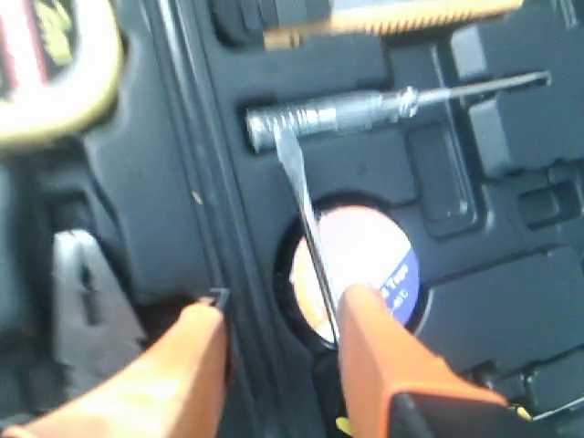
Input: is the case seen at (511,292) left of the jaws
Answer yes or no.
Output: No
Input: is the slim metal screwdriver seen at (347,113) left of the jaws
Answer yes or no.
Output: No
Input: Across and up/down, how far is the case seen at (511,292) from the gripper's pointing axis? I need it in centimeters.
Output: 8.8 centimeters to the right and 2.4 centimeters down
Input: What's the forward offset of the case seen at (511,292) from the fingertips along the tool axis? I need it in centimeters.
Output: 5.2 centimeters
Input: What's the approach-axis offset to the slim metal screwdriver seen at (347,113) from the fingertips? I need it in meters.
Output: 0.065 meters
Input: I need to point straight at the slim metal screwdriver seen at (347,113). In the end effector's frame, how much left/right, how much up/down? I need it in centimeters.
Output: 2.2 centimeters to the right and 4.4 centimeters up
